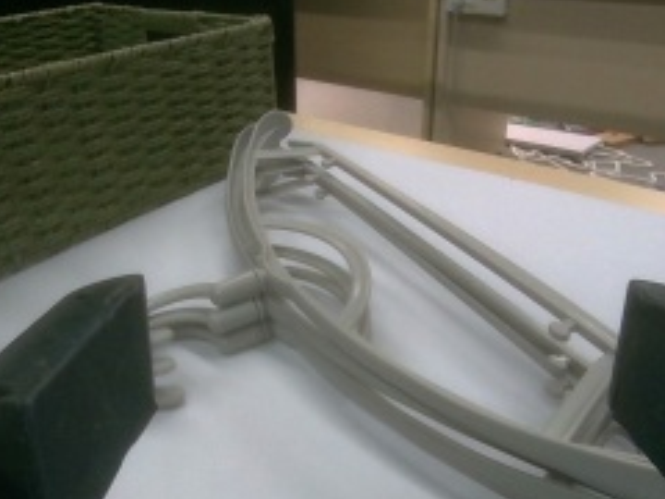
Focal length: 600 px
In camera coordinates, the spot at pixel (392, 76) has a depth of 198 cm.
From where the picture was taken, the spot at pixel (569, 261) is about 39 cm away.
The spot at pixel (408, 23) is at a depth of 186 cm.
Relative to the spot at pixel (555, 325), the spot at pixel (137, 264) is further back by 14 cm.
The spot at pixel (242, 347) and the spot at pixel (522, 433) differ in depth, and the closer of them is the spot at pixel (522, 433).
